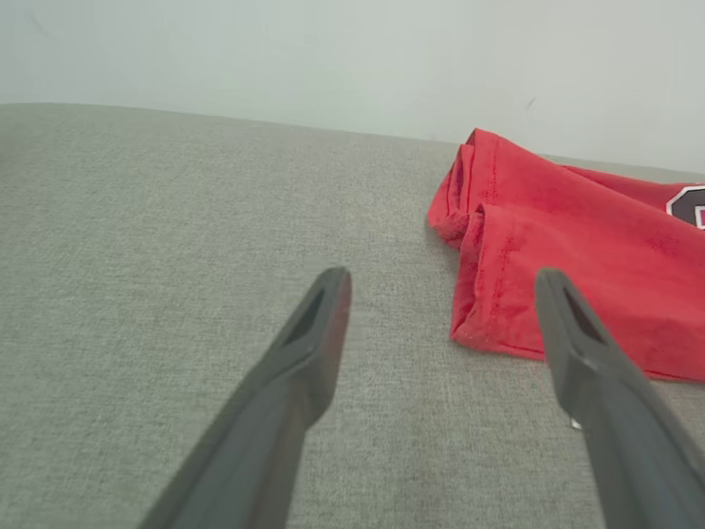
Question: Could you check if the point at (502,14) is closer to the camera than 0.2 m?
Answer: no

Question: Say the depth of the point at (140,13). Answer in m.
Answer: 0.523 m

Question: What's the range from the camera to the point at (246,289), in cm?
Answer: 23.1 cm

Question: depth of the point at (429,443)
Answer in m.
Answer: 0.177 m

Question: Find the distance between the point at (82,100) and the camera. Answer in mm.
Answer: 585 mm

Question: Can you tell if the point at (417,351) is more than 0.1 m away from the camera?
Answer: yes

